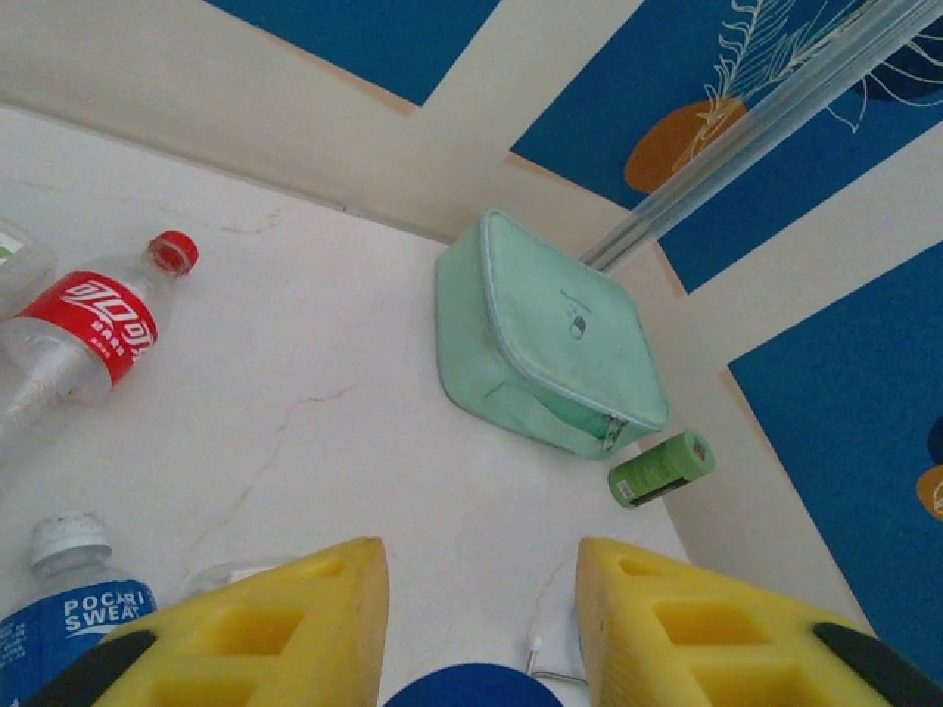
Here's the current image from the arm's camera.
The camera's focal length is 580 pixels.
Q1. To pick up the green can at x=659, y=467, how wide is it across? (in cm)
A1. approx. 4.9 cm

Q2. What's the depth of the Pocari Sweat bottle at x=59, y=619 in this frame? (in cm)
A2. approx. 24.4 cm

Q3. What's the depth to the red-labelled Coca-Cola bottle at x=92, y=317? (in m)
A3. approx. 0.317 m

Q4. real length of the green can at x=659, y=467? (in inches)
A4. approx. 4.6 in

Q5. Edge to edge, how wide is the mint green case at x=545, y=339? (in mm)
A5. approx. 291 mm

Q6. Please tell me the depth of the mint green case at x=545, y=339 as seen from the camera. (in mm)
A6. approx. 565 mm

